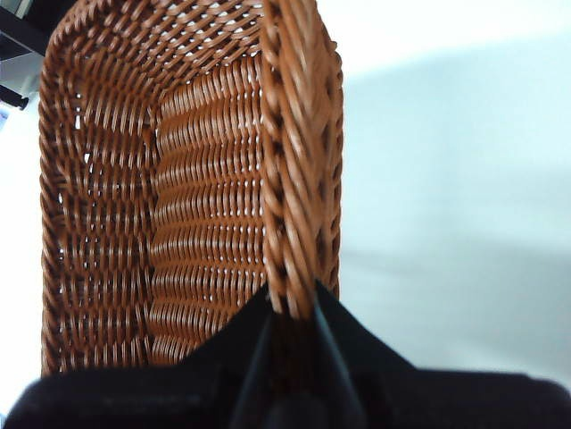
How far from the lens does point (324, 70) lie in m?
0.129

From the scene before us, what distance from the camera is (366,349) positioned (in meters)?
0.087

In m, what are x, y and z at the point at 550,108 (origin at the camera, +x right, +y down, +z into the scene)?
(0.172, -0.070, 0.270)

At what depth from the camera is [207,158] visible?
227 mm

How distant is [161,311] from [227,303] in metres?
0.059

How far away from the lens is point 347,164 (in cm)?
34.6

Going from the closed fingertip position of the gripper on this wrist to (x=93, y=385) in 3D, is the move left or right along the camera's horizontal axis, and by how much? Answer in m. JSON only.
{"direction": "left", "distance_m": 0.027}

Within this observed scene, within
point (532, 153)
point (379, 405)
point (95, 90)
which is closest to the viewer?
point (379, 405)

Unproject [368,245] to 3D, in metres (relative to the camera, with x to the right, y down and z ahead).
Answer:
(0.059, 0.025, 0.310)

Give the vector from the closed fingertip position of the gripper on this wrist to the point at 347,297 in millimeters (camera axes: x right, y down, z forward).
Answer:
(42, 38, 172)

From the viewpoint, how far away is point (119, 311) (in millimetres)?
243

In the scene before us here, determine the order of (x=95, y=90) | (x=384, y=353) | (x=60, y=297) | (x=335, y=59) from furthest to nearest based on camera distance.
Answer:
(x=95, y=90), (x=60, y=297), (x=335, y=59), (x=384, y=353)

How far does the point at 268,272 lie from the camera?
113 mm

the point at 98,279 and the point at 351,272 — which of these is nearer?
the point at 98,279

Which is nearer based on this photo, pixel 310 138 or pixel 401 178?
pixel 310 138

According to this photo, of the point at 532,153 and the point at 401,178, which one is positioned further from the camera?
the point at 401,178

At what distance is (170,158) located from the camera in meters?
0.251

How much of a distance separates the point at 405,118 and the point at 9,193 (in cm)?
67.6

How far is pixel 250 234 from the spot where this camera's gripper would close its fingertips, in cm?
7.5

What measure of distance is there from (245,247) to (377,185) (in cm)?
15.5

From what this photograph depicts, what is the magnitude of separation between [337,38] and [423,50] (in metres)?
0.095

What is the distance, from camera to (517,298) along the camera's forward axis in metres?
0.245

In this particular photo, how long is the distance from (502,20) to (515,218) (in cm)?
16.1

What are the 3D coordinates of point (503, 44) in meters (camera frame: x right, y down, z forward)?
(0.158, -0.127, 0.303)

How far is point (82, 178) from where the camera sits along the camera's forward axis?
237mm

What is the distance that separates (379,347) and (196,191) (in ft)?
0.545

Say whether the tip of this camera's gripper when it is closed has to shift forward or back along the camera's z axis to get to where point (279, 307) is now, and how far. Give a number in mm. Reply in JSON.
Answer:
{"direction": "back", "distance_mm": 23}
